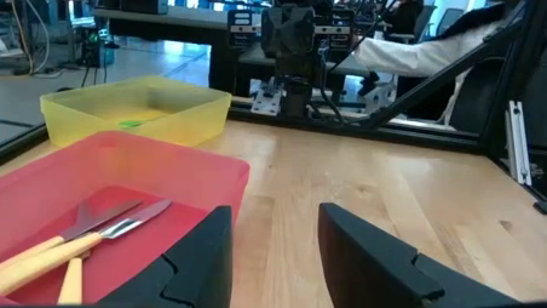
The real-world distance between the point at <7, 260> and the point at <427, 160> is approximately 24.5 inches.
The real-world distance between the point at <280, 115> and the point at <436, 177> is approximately 11.7 inches.
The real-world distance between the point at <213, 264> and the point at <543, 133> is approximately 35.5 inches.
